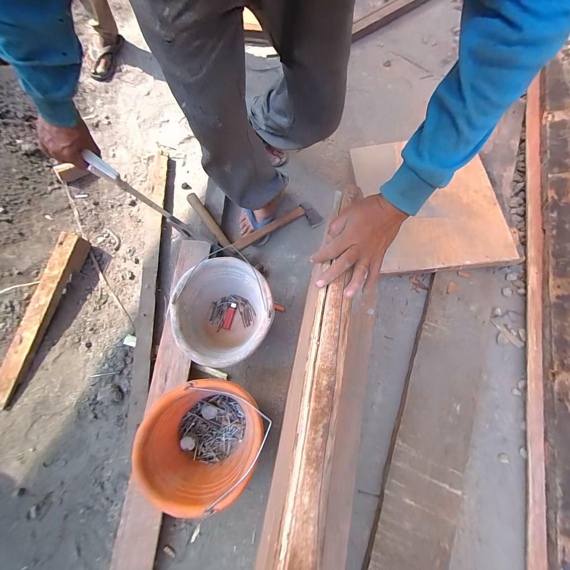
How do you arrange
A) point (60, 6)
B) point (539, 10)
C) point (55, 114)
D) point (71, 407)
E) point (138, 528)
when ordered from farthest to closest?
point (71, 407) → point (138, 528) → point (55, 114) → point (60, 6) → point (539, 10)

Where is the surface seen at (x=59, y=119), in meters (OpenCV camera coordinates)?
(-0.424, -0.310, 0.483)

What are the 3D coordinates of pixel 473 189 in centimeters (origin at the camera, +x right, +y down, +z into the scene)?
(60.2, -30.4, 82.2)

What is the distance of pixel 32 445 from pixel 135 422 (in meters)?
0.259

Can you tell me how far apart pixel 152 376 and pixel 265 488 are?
40.4cm

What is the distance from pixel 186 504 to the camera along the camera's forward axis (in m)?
0.505

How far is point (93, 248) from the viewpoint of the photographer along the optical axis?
0.826 meters

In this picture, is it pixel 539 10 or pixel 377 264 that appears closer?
pixel 539 10

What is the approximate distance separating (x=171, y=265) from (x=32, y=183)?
0.548 meters

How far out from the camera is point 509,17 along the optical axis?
9.35 inches

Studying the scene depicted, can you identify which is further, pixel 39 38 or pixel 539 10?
pixel 39 38

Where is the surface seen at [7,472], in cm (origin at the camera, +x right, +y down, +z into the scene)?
(-67.1, 45.5, 62.3)

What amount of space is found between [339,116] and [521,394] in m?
0.883

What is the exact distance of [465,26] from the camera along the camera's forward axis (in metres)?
0.269

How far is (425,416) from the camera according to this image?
673 millimetres

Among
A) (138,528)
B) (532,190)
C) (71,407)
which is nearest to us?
(138,528)

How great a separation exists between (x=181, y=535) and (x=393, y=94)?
165.4 centimetres

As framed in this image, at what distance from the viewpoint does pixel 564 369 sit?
649 mm

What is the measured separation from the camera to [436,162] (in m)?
0.318

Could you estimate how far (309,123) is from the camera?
0.605m

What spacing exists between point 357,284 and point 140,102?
3.968 ft

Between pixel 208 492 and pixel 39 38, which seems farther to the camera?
pixel 208 492

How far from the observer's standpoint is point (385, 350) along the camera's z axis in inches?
29.75
